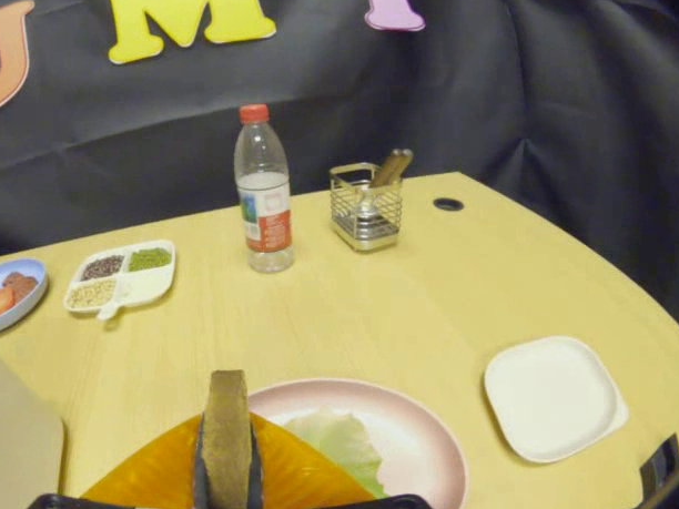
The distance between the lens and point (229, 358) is 321 millimeters.
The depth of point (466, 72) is 776 millimeters.
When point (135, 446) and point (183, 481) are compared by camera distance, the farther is point (135, 446).
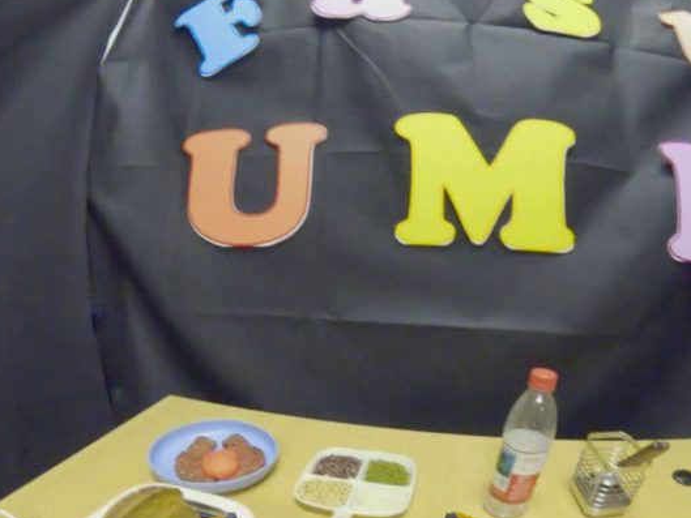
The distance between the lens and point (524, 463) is 405 millimeters.
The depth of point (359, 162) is 834 millimeters.
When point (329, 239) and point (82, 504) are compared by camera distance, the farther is point (329, 239).
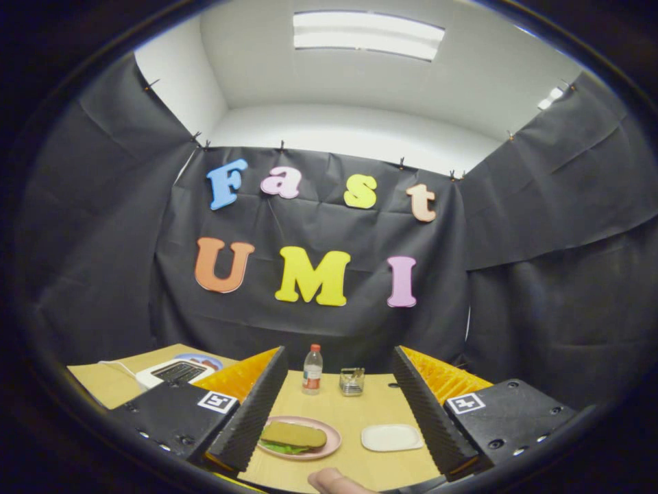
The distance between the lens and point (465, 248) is 1151 millimeters.
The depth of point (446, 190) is 1313 millimeters.
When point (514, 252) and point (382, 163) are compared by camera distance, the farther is point (382, 163).
